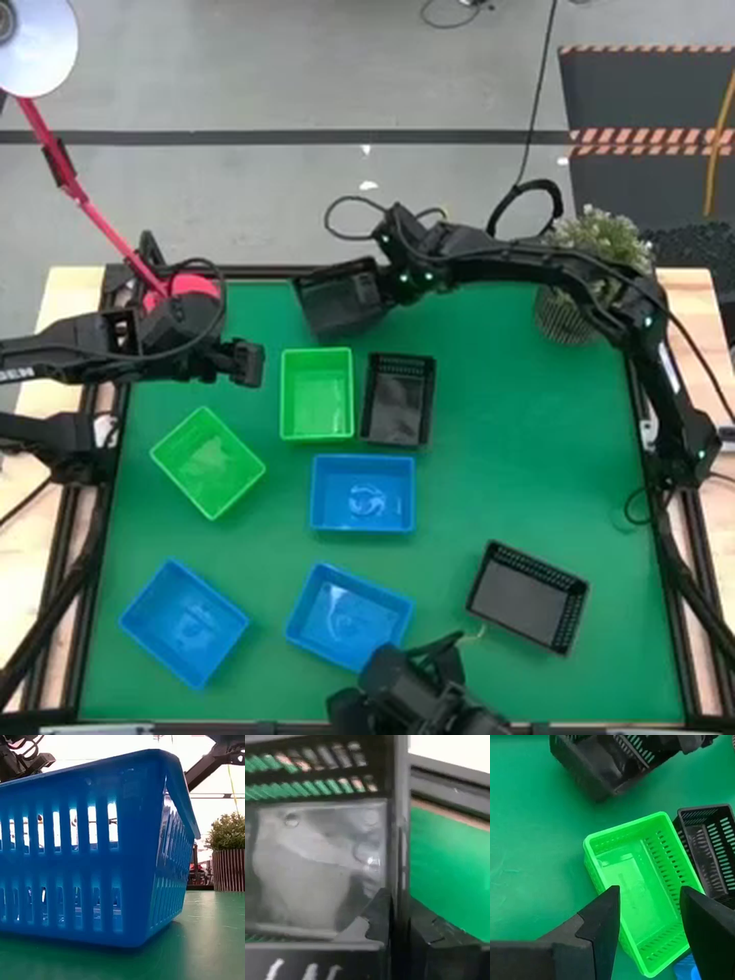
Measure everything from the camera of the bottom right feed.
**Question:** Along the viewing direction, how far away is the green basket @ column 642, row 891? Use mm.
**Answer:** 293

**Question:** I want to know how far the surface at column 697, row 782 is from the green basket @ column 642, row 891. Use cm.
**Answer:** 24.1

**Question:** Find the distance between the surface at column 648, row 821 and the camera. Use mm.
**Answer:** 259

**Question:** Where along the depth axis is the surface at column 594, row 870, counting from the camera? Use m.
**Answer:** 0.225

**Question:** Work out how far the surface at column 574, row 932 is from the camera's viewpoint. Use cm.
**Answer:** 6.4

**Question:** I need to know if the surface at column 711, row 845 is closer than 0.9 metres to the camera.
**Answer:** yes

